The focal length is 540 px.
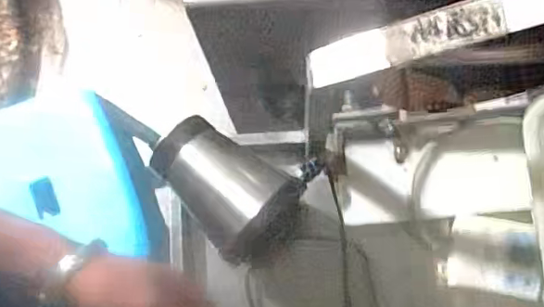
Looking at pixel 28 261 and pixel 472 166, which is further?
pixel 472 166

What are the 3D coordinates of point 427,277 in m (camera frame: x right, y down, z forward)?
(0.161, 0.128, 0.548)

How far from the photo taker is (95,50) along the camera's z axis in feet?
4.743

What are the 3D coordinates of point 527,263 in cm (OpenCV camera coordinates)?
(25.9, 11.2, 52.9)

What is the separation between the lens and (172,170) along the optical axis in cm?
51.3

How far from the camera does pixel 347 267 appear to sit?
21.87 inches

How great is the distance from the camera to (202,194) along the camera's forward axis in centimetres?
50.7

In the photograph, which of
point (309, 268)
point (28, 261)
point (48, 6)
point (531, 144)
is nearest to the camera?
point (28, 261)

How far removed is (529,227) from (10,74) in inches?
49.56

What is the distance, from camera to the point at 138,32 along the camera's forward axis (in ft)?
4.725

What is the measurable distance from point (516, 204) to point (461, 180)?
6.5cm

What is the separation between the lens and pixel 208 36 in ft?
2.383

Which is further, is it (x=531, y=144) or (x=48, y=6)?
(x=48, y=6)

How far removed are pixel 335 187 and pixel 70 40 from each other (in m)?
1.100

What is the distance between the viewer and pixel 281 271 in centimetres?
55.1

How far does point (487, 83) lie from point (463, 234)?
6.40 inches

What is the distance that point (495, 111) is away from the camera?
22.45 inches

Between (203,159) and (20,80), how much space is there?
1.046 metres

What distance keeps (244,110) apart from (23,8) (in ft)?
2.949

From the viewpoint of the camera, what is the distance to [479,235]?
0.552 meters

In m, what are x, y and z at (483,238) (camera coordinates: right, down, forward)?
(0.221, 0.089, 0.550)

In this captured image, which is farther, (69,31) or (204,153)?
(69,31)

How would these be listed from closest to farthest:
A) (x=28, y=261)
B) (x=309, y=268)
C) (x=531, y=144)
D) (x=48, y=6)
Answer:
(x=28, y=261) < (x=531, y=144) < (x=309, y=268) < (x=48, y=6)
